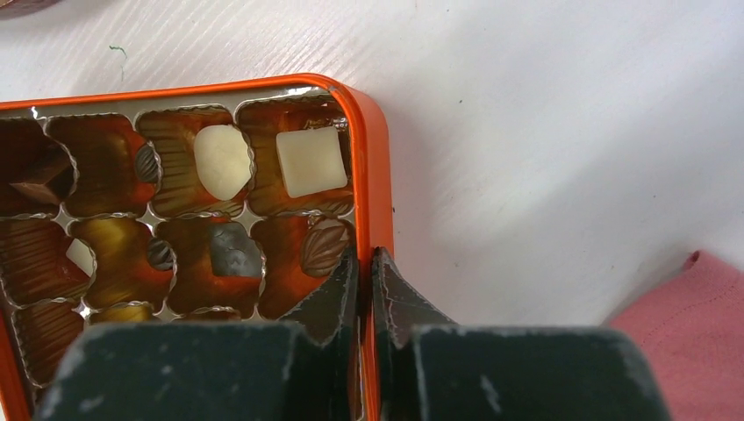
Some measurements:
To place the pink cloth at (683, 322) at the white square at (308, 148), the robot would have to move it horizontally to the left in the image.
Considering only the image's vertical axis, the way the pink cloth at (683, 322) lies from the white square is down.
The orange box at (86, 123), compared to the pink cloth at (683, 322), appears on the left side in the image.
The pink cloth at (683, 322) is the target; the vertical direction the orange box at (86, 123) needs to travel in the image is down.
